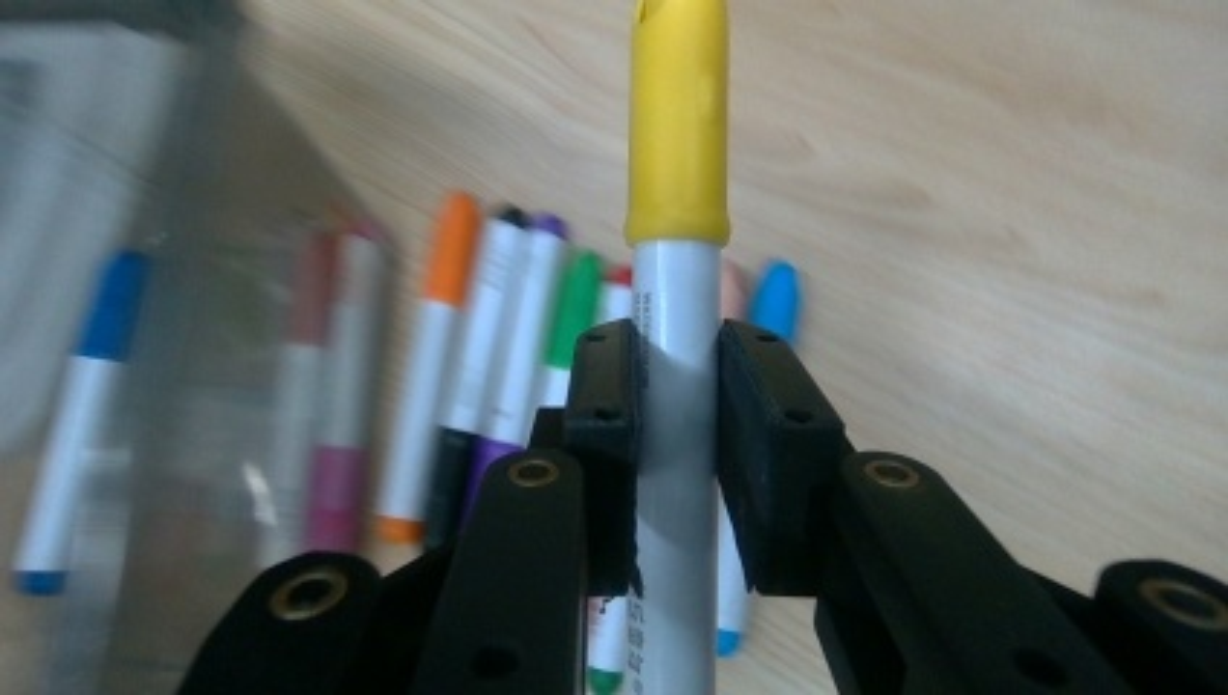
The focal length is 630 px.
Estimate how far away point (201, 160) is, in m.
0.133
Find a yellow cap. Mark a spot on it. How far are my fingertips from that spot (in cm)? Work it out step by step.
Where the fingertips would meet: at (662, 383), depth ≈ 11.2 cm
Yellow cap: at (673, 149), depth ≈ 9.3 cm
Ahead = object depth − fingertip depth = 9.3 − 11.2 = -1.9 cm
Right of the fingertips ≈ 0.0 cm
Down from the fingertips ≈ -3.6 cm
Straight-line distance = √(ahead² + right² + down²) = √((-1.9)² + 0.0² + (-3.6)²) = 4.1 cm
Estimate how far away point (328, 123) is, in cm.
28.2
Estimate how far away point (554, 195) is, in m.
0.260
